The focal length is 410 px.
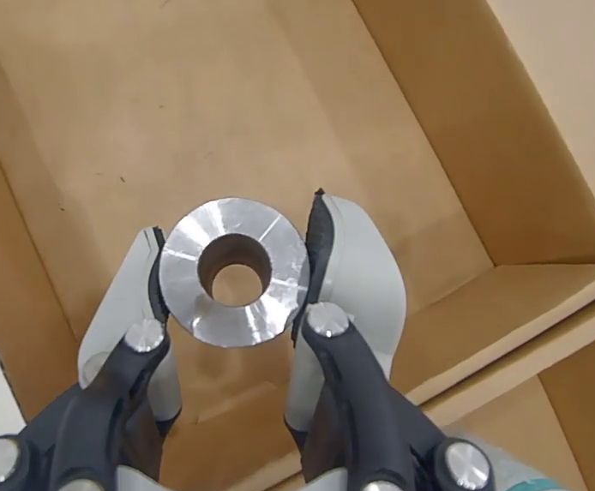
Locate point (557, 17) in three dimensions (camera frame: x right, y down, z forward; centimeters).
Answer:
(12.1, -10.6, 19.3)

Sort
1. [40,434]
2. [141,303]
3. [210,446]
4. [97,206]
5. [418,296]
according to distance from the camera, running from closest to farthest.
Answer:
[40,434] < [141,303] < [210,446] < [97,206] < [418,296]

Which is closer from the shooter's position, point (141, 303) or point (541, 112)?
point (141, 303)

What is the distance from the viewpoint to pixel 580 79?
0.596ft

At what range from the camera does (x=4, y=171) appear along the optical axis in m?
0.18

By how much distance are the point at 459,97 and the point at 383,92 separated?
0.04 meters

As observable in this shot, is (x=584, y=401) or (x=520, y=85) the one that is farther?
(x=584, y=401)

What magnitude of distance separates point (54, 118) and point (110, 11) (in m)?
0.06

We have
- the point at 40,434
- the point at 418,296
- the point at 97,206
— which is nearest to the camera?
the point at 40,434

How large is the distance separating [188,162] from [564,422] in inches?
9.19

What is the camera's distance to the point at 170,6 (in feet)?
0.66

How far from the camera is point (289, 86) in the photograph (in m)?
0.21

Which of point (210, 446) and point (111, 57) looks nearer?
point (210, 446)

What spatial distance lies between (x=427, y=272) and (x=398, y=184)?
0.05m

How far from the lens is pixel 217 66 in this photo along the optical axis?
0.20 meters

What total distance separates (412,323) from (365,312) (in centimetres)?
10.8

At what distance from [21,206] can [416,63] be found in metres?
0.20

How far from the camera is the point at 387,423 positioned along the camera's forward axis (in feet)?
0.24

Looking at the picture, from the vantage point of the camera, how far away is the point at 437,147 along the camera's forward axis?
0.22 metres

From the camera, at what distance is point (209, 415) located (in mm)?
189

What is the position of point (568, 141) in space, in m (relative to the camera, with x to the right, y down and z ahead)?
(0.102, -0.039, 0.161)

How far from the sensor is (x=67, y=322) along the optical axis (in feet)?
0.58

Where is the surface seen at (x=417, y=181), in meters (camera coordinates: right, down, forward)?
(0.061, -0.033, 0.218)
